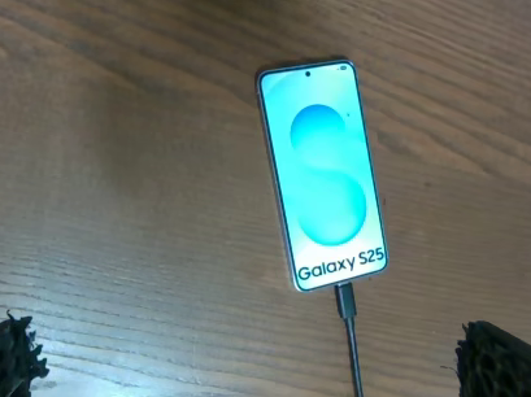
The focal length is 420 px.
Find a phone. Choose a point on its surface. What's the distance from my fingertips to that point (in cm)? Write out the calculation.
Where the fingertips would meet: pixel (233, 349), depth ~ 9.5 cm
Phone: pixel (309, 91), depth ~ 27.4 cm
Ahead = object depth - fingertip depth = 27.4 - 9.5 = 17.9 cm
Right of the fingertips ~ 4.8 cm
Down from the fingertips ~ -10.4 cm
Total distance = sqrt(ahead**2 + right**2 + down**2) = sqrt(17.9**2 + 4.8**2 + (-10.4)**2) = 21.3 cm
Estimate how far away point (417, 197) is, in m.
0.305
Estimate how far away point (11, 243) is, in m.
0.239
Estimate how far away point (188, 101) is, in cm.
26.3
